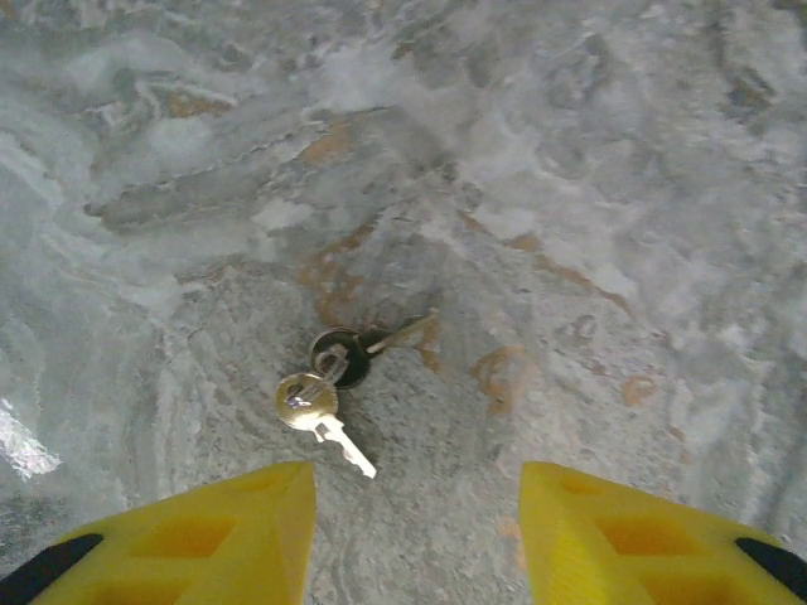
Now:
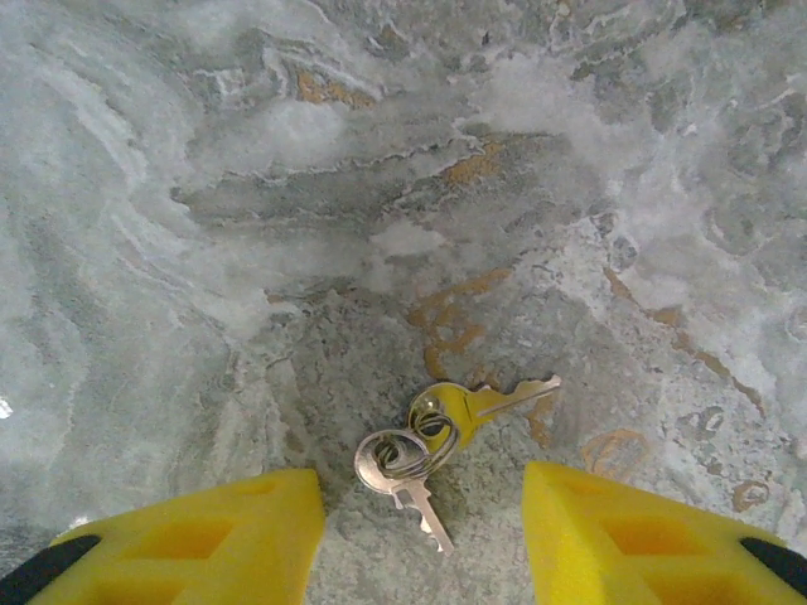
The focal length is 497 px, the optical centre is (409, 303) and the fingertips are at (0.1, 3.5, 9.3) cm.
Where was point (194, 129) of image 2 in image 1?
[93, 155]
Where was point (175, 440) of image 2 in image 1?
[126, 409]
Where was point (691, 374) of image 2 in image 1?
[558, 290]
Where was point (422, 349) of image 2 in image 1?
[313, 303]
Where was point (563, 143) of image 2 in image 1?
[397, 112]
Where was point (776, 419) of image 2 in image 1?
[644, 317]
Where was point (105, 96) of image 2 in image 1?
[19, 142]
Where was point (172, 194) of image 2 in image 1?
[86, 210]
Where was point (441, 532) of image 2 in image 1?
[362, 458]
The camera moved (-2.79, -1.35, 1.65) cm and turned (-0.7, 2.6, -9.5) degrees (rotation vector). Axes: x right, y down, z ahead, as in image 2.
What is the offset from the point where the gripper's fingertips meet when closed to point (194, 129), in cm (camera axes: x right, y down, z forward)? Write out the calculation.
Match in image 1: (93, 155)
Lens distortion: small
With the camera's turn undone = (93, 155) rotated by (0.7, -2.6, 9.5) degrees = (90, 90)
Shift in x = 90 − 194 = -104 px
Pixels from centre = 90 − 409 = -319 px
Depth = (focal length × move right − pixels from centre × move ahead) / shift = (497 × (-2.79) − (-319) × 1.65) / (-104) = (-1386.63 − (-526.35)) / (-104) = -860.28 / (-104) = 8.3 cm
Right of the camera = (x − centre x) × depth / focal length = (194 − 409) × 8.3 / 497 = -3.6 cm
Down from the camera = (y − centre y) × depth / focal length = (129 − 303) × 8.3 / 497 = -2.9 cm
From the fingertips = (right, down, depth) − fingertips = (-3.6, -2.9, 8.3) − (0.1, 3.5, 9.3) = (-3.7, -6.4, -1.0) cm
Between the fingers? no
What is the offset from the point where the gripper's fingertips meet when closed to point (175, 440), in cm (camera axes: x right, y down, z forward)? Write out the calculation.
Match in image 1: (126, 409)
Lens distortion: small
With the camera's turn undone = (126, 409) rotated by (0.7, -2.6, 9.5) degrees = (82, 354)
Shift in x = 82 − 175 = -93 px
Pixels from centre = 82 − 409 = -327 px
Depth = (focal length × move right − pixels from centre × move ahead) / shift = (497 × (-2.79) − (-327) × 1.65) / (-93) = (-1386.63 − (-539.55)) / (-93) = -847.08 / (-93) = 9.1 cm
Right of the camera = (x − centre x) × depth / focal length = (175 − 409) × 9.1 / 497 = -4.3 cm
Down from the camera = (y − centre y) × depth / focal length = (440 − 303) × 9.1 / 497 = 2.5 cm
From the fingertips = (right, down, depth) − fingertips = (-4.3, 2.5, 9.1) − (0.1, 3.5, 9.3) = (-4.4, -1.0, -0.2) cm
Between the fingers? maybe
